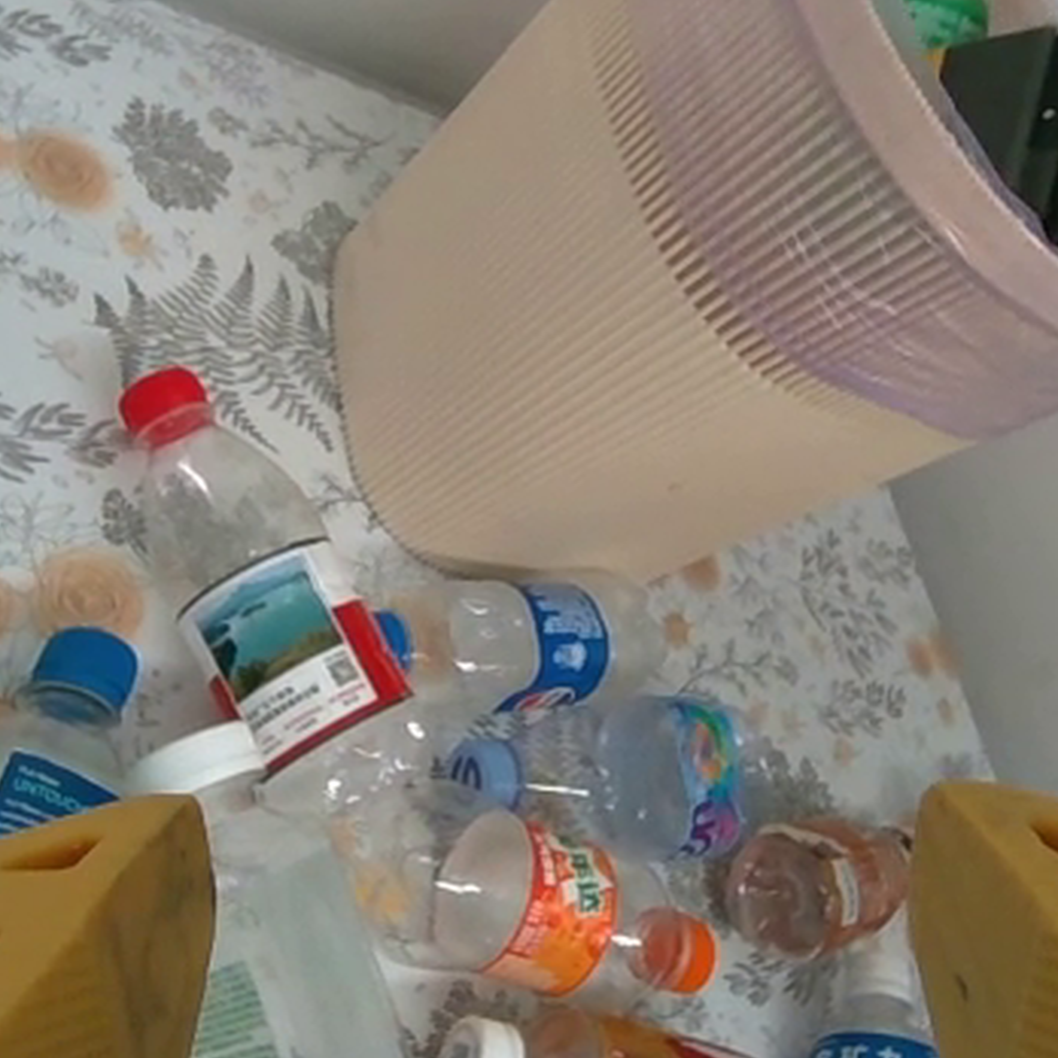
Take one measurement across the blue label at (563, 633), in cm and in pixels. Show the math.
Physical span ≈ 5.1 cm
Opposite edges: (550, 706), (572, 586)
Apparent span = √((572 − 550)² + (706 − 586)²) = 122 px
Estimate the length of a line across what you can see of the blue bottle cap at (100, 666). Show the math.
Physical span ≈ 3.0 cm
Opposite edges: (44, 647), (136, 679)
Apparent span = √((136 − 44)² + (679 − 647)²) = 97 px
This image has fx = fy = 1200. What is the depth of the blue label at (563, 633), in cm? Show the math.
Depth = focal length × physical span / apparent span = 1200 × 5.1 / 122 = 50.2 cm
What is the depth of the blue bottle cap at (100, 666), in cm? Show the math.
Depth = focal length × physical span / apparent span = 1200 × 3.0 / 97 = 37.1 cm
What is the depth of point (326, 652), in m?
0.40
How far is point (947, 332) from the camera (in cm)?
38.8
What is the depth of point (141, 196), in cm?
53.3
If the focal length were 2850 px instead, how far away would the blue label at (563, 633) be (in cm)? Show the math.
Depth = focal length × physical span / apparent span = 2850 × 5.1 / 122 = 119.1 cm
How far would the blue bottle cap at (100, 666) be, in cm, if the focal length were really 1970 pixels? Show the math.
Depth = focal length × physical span / apparent span = 1970 × 3.0 / 97 = 60.9 cm
